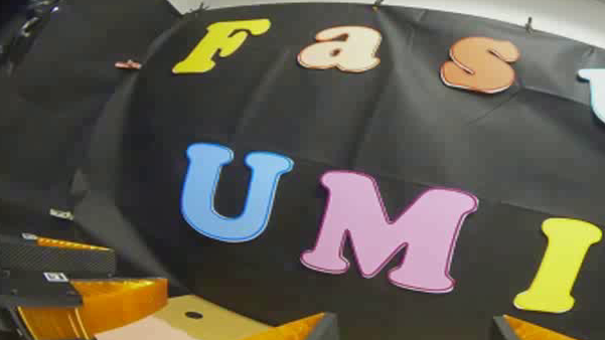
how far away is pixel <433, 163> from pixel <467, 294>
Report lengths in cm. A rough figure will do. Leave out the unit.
36
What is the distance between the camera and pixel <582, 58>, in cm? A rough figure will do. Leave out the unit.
55
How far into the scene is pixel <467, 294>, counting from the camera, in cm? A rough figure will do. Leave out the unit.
56
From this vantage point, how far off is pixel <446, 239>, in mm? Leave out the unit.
597
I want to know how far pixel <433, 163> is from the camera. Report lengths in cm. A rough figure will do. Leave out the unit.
65
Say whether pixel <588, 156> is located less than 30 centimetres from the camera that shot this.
No
